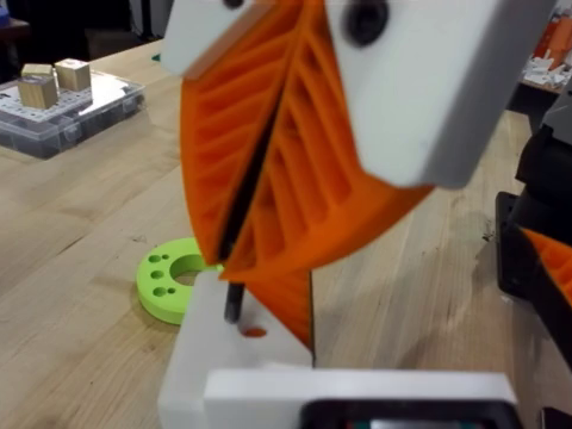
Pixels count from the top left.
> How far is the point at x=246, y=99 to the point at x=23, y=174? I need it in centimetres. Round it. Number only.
43
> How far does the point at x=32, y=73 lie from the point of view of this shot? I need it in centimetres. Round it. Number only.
52
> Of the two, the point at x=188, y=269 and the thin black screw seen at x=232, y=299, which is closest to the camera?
thin black screw seen at x=232, y=299
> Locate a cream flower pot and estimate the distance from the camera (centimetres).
Can't see any cream flower pot.
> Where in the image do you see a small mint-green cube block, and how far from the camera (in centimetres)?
Can't see any small mint-green cube block.
